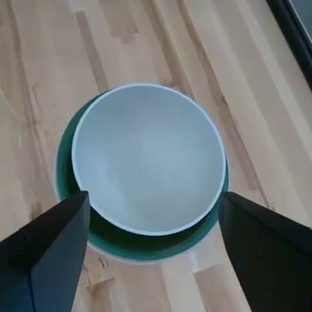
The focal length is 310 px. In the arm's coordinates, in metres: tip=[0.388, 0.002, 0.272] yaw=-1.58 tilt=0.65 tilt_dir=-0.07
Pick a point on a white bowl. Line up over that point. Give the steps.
White bowl: pixel (147, 155)
Spot straight below the gripper: (130, 231)
Offset right in the picture: about 0.018 m
Offset up in the picture: about 0.077 m
Picture right, in the arm's axes = (cos(yaw), sin(yaw)) = (cos(-1.58), sin(-1.58)) = (-0.009, -1.000)
Picture up, in the arm's axes = (-sin(yaw), cos(yaw)) = (1.000, -0.009)
Move = offset right * picture right + offset up * picture up = 0.018 * (-0.009, -1.000) + 0.077 * (1.000, -0.009) = (0.077, -0.019) m
Target = tip + move = (0.388, 0.002) + (0.077, -0.019) = (0.465, -0.017) m
Length of the move = sqrt(0.077^2 + (-0.019)^2) = 0.079 m
Lined up before the move (within 0.02 m)? 0.079 >= 0.02, so no
